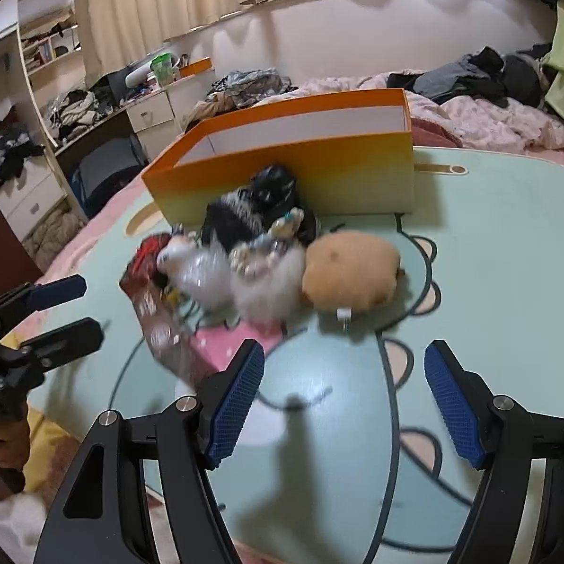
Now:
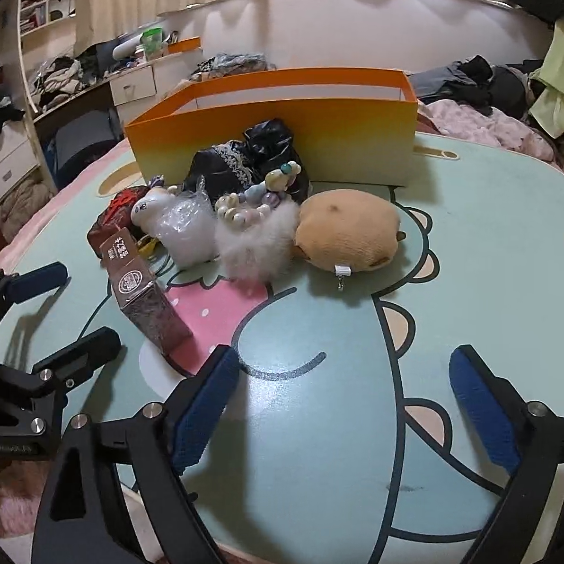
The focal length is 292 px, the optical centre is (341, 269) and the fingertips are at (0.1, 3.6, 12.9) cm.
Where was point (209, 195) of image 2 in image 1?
[223, 244]
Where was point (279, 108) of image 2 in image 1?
[280, 152]
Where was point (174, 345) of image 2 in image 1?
[203, 381]
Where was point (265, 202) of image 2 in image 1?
[273, 250]
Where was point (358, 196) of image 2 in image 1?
[357, 239]
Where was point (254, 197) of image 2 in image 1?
[263, 247]
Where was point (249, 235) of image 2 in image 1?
[260, 285]
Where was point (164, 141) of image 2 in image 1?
[180, 185]
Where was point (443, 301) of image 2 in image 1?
[442, 333]
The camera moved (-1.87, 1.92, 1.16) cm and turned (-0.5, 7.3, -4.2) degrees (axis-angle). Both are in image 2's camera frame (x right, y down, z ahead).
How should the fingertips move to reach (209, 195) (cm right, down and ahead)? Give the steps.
Match in image 1: (223, 244)
Lens distortion: too large to triangulate
Estimated depth ~ 15.4 cm
Right of the camera ~ -7.7 cm
Down from the camera ~ -4.3 cm
Offset = (right, down, depth) - fingertips = (-7.7, -4.3, 15.4) - (0.1, 3.6, 12.9) = (-7.8, -7.9, 2.5) cm
Would closing now pinch that exact spot? no
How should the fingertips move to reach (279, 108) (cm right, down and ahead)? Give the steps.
Match in image 1: (280, 152)
Lens distortion: too large to triangulate
Estimated depth ~ 16.2 cm
Right of the camera ~ -3.9 cm
Down from the camera ~ -10.2 cm
Offset = (right, down, depth) - fingertips = (-3.9, -10.2, 16.2) - (0.1, 3.6, 12.9) = (-4.0, -13.8, 3.3) cm
Would closing now pinch that exact spot? no
